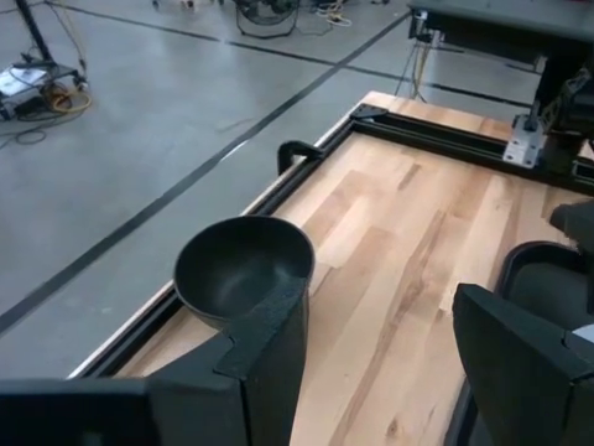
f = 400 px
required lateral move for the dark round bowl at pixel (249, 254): left
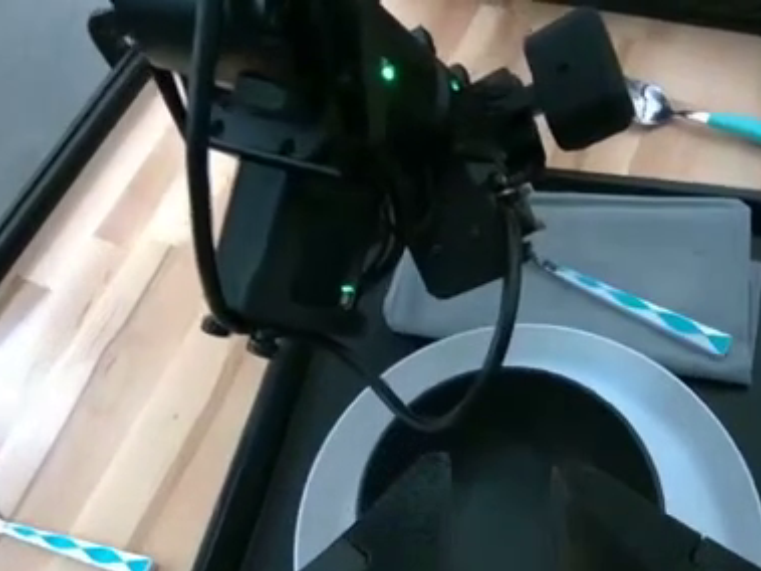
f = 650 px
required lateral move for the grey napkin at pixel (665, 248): right
